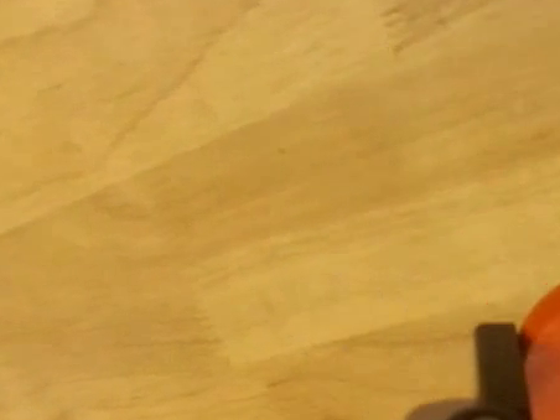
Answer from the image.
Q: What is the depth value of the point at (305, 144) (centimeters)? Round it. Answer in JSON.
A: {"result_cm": 29}
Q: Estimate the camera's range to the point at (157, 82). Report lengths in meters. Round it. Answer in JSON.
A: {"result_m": 0.32}
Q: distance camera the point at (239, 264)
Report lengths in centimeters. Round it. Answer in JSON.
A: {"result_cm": 32}
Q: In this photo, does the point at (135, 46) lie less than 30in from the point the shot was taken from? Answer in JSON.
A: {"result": true}
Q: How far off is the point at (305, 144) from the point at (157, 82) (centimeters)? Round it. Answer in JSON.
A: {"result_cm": 6}
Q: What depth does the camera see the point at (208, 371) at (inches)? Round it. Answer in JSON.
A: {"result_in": 14}
